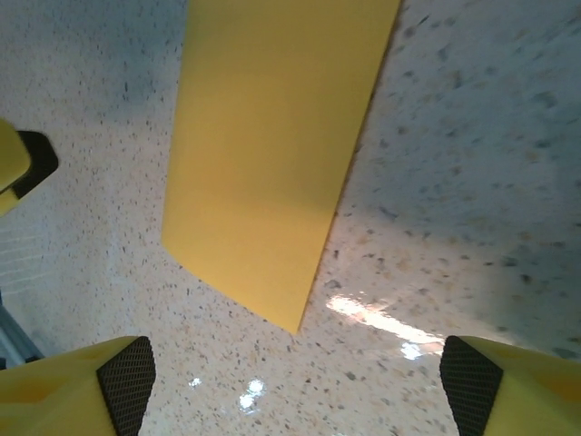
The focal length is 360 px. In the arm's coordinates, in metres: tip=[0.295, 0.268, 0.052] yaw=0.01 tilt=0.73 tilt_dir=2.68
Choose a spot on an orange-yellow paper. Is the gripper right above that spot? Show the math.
Orange-yellow paper: pixel (277, 81)
Going straight down, the gripper lands at: (372, 303)
Gap right in the image ≈ -0.040 m
Gap up in the image ≈ 0.081 m
Image right, in the arm's axes = (cos(yaw), sin(yaw)) = (cos(0.01), sin(0.01)) = (1.000, 0.010)
Image up, in the arm's axes = (-sin(yaw), cos(yaw)) = (-0.010, 1.000)
Move = gap right × image right + gap up × image up = -0.040 × (1.000, 0.010) + 0.081 × (-0.010, 1.000) = (-0.041, 0.081) m
Goal = tip + move = (0.295, 0.268) + (-0.041, 0.081) = (0.254, 0.349) m
Length of the move = √((-0.041)² + 0.081²) = 0.091 m
Lined up (within 0.02 m)? 0.091 ≥ 0.02, so no
